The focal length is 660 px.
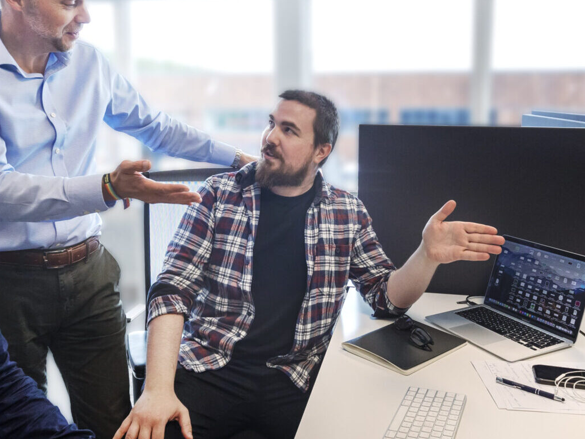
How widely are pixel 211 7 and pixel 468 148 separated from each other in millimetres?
3422

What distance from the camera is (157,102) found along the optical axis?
16.6 ft

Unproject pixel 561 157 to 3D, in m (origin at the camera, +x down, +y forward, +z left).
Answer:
(-0.16, 1.83, -0.73)

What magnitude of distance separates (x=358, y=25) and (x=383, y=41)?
208 mm

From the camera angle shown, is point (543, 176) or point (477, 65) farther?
point (477, 65)

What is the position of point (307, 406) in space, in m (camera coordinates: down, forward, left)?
(0.35, 1.22, -0.03)

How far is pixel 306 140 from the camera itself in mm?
1847

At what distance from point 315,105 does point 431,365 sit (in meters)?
0.82

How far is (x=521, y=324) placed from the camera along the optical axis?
1635mm

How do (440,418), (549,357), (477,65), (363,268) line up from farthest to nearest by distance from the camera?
(477,65) → (363,268) → (549,357) → (440,418)

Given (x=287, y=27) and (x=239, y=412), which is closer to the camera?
(x=239, y=412)

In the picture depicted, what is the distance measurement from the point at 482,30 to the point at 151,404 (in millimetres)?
3922

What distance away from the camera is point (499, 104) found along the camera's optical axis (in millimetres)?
4712

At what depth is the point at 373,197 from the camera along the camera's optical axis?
1.97 meters

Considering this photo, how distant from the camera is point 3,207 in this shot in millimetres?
1543

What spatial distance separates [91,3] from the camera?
16.2ft

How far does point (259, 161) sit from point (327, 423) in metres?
0.89

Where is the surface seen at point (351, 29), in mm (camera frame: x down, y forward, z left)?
(-1335, 4736, -409)

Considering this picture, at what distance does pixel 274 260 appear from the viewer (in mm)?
1780

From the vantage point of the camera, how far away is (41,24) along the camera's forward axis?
1.68 m

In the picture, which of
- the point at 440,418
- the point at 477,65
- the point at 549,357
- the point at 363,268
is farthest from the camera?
the point at 477,65

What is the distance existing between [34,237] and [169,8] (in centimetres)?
360
